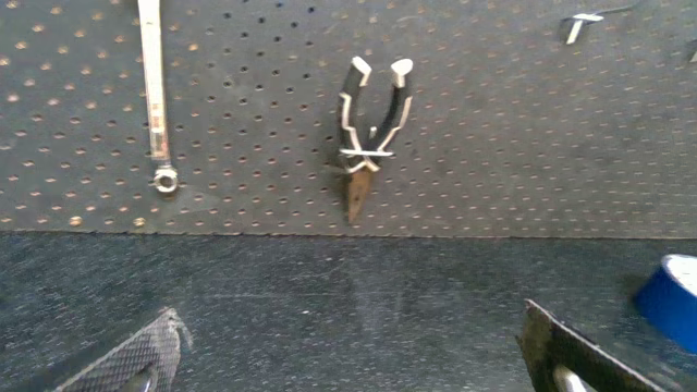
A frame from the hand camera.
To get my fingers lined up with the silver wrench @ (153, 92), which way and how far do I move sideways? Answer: 16.2cm to the left
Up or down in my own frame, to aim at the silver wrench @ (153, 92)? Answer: Up
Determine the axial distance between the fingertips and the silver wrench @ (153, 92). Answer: 20.5cm
